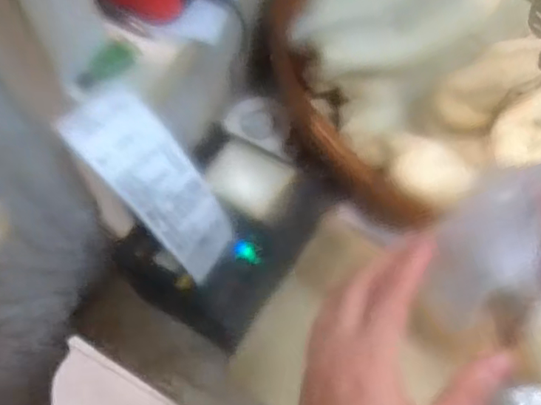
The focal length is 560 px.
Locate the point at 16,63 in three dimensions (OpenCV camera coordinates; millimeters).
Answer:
(-164, -89, 361)

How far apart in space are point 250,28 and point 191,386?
389mm

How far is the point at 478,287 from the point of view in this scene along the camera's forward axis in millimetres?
306

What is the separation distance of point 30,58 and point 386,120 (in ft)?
1.175

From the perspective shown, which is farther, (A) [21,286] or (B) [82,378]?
(B) [82,378]

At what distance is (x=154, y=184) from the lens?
403 millimetres

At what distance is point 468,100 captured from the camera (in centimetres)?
54.2

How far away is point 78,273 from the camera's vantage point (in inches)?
22.03

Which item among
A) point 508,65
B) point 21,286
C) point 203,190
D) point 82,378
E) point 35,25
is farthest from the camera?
point 82,378

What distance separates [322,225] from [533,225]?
11.39 inches

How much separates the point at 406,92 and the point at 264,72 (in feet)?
0.542

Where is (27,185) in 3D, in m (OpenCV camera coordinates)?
(-0.185, -0.013, 0.427)

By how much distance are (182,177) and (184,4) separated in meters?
0.131

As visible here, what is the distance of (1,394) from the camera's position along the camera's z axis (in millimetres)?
498

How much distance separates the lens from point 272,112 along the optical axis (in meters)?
0.640

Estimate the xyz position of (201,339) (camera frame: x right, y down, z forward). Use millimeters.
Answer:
(-68, 134, 549)

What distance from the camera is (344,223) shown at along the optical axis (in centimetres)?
55.5

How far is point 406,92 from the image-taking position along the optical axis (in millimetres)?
583

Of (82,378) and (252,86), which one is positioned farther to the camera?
(82,378)

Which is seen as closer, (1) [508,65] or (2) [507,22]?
(1) [508,65]

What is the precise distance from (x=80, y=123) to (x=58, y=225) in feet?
0.503

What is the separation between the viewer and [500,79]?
21.49 inches

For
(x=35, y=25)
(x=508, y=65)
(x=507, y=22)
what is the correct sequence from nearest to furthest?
(x=35, y=25) → (x=508, y=65) → (x=507, y=22)
